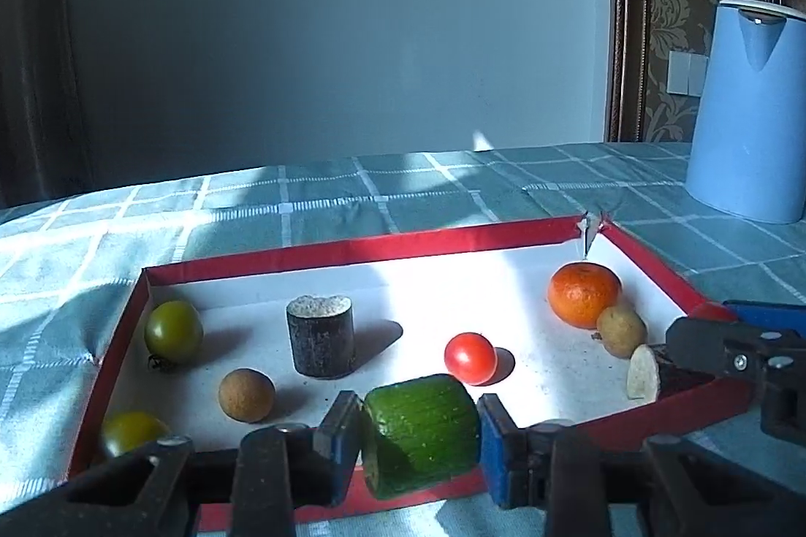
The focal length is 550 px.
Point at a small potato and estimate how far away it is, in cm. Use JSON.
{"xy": [621, 329], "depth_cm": 27.7}
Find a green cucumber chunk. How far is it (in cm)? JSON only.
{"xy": [420, 435], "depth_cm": 13.5}
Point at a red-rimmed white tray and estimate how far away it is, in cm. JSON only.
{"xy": [364, 251], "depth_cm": 35.1}
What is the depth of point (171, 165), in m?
1.17
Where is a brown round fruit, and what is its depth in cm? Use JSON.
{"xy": [247, 395], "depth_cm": 23.2}
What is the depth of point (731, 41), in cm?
45.6
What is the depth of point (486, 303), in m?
0.34
